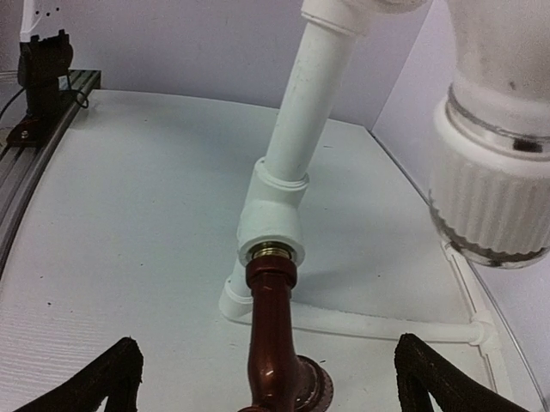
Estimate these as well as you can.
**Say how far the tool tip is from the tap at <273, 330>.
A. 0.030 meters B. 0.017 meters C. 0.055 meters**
A. 0.030 meters

